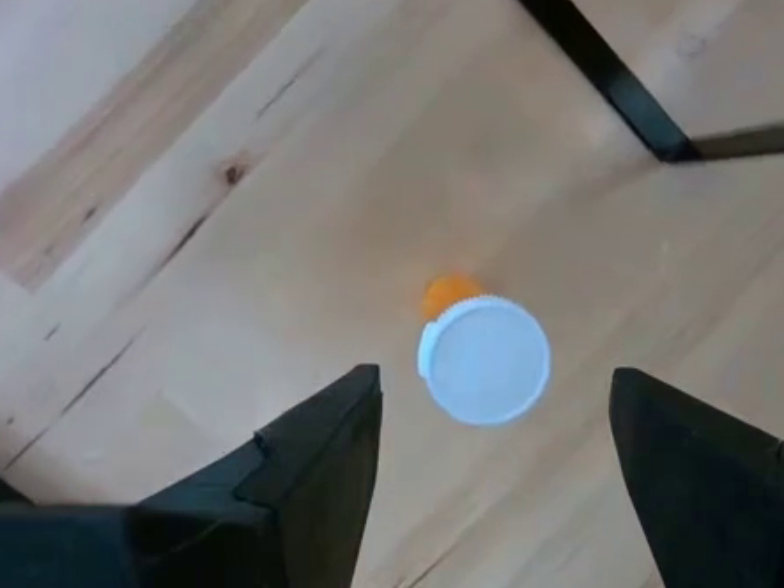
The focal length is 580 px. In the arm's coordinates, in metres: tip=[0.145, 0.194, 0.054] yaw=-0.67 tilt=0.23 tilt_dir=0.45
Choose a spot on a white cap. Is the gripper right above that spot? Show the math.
White cap: at (484, 344)
Going straight down, the gripper lands at: (501, 385)
Error right in the image ≈ -0.004 m
Error up in the image ≈ 0.008 m
Image right, in the arm's axes = (cos(yaw), sin(yaw)) = (cos(-0.67), sin(-0.67)) = (0.784, -0.621)
Image up, in the arm's axes = (-sin(yaw), cos(yaw)) = (0.621, 0.784)
Move = error right × image right + error up × image up = -0.004 × (0.784, -0.621) + 0.008 × (0.621, 0.784) = (0.002, 0.009) m
Goal = tip + move = (0.145, 0.194) + (0.002, 0.009) = (0.147, 0.203) m
Distance to move = √(0.002² + 0.009²) = 0.009 m
Lined up (within 0.02 m)? 0.009 < 0.02, so yes
